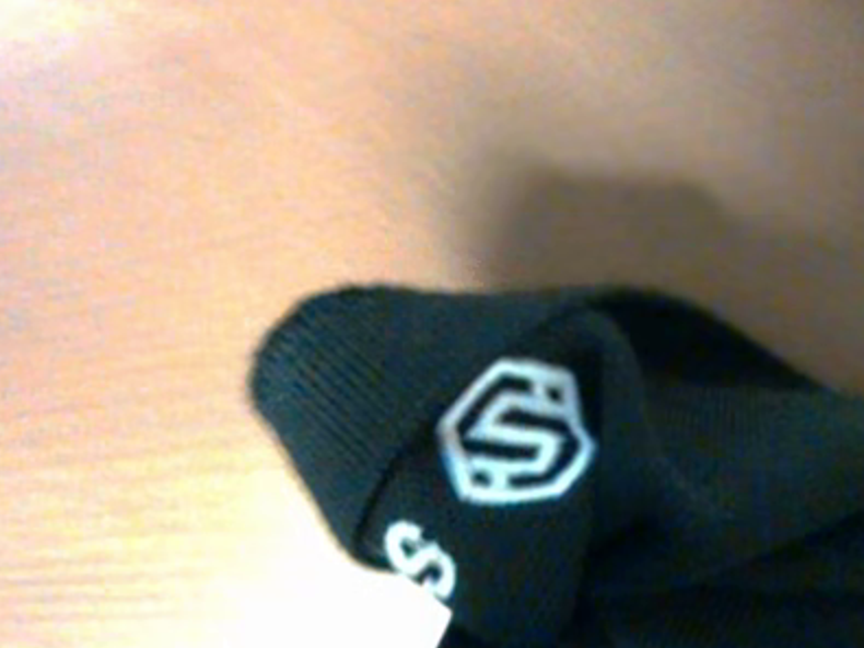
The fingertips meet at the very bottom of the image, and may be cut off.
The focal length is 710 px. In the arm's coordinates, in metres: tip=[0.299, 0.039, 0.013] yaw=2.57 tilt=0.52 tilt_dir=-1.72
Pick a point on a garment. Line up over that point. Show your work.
Garment: pixel (799, 568)
Going straight down, the gripper lands at: (555, 569)
Offset right in the picture ≈ 0.038 m
Offset up in the picture ≈ 0.003 m
Picture right, in the arm's axes = (cos(yaw), sin(yaw)) = (cos(2.57), sin(2.57)) = (-0.841, 0.541)
Picture up, in the arm's axes = (-sin(yaw), cos(yaw)) = (-0.541, -0.841)
Move = offset right × picture right + offset up × picture up = 0.038 × (-0.841, 0.541) + 0.003 × (-0.541, -0.841) = (-0.034, 0.018) m
Target = tip + move = (0.299, 0.039) + (-0.034, 0.018) = (0.265, 0.057) m
Length of the move = √((-0.034)² + 0.018²) = 0.038 m
Already lined up (within 0.02 m)? 0.038 ≥ 0.02, so no
